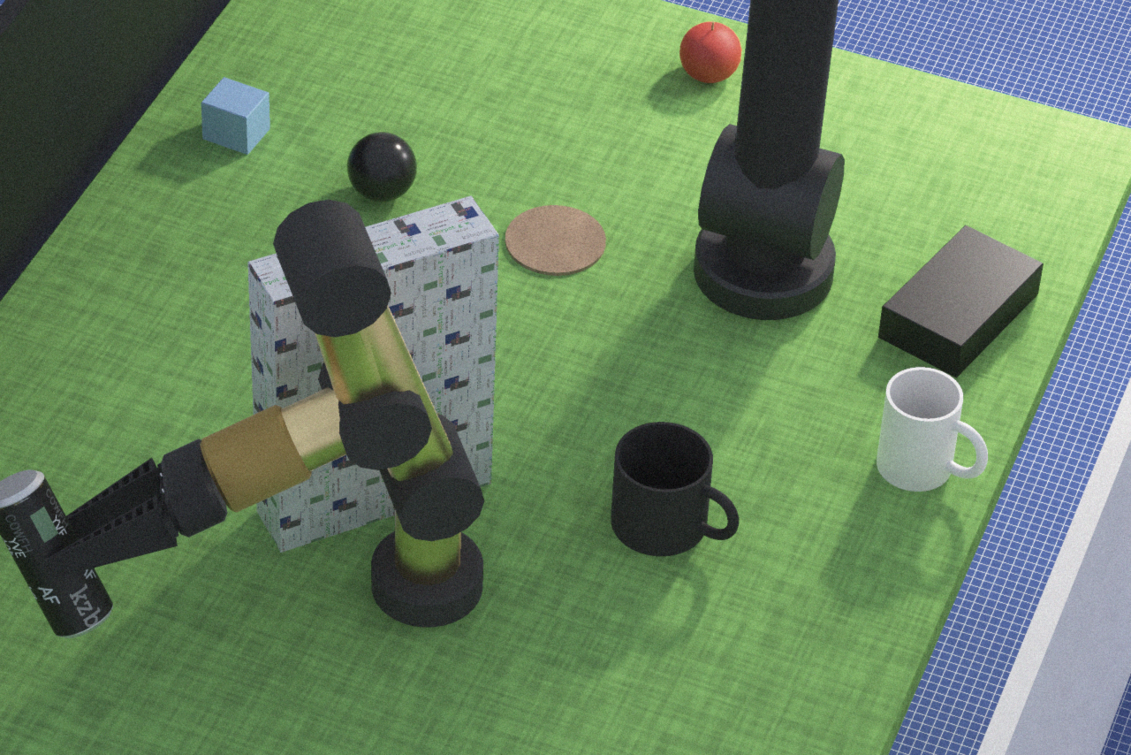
The distance from the camera to the can @ (40, 539) is 281 centimeters.
From the viewpoint of this photo, the mug @ (665, 491) is 300 centimeters away.
The ball @ (382, 166) lies at roughly 332 centimeters from the camera.
The estimated distance from the ball @ (382, 166) to the can @ (40, 539) is 66 centimeters.
The scene depth at the box @ (960, 301) is 324 centimeters.
In this image, the depth of the spot at pixel (929, 346) is roughly 322 centimeters.
From the lens, the spot at pixel (369, 698) is about 293 centimeters away.
